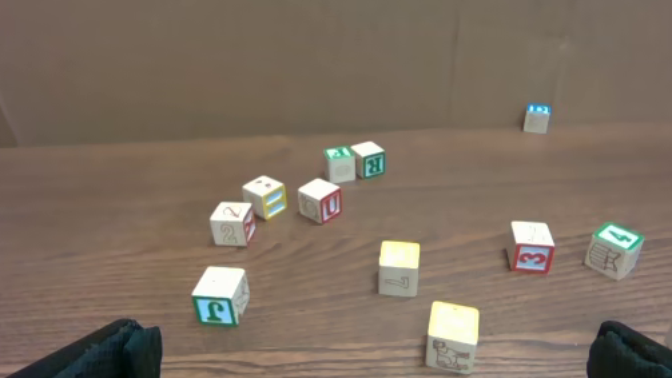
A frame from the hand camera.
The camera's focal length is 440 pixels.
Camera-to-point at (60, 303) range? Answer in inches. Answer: About 13.8 in.
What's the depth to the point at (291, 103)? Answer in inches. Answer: About 24.5 in.
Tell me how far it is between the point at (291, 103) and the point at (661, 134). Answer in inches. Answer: About 20.3 in.
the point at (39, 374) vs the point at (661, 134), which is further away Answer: The point at (661, 134).
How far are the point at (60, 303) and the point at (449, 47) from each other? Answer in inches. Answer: About 20.2 in.
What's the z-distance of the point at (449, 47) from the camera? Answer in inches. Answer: About 22.5 in.
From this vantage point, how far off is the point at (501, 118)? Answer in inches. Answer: About 24.3 in.
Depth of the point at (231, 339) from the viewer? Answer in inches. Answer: About 12.2 in.
